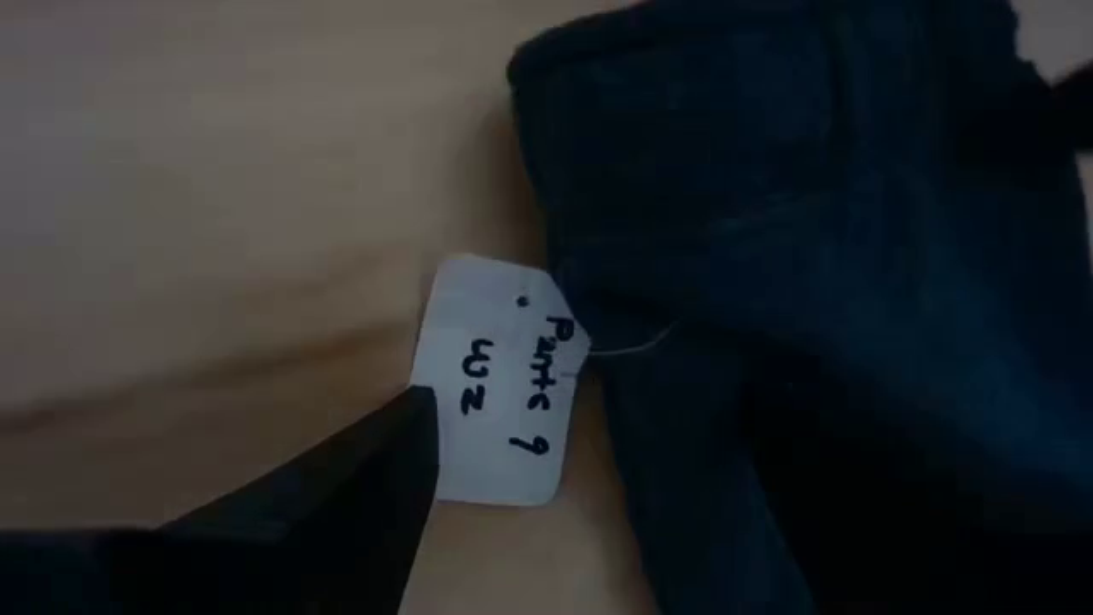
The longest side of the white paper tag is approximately 47 mm.
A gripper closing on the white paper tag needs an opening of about 32 mm.
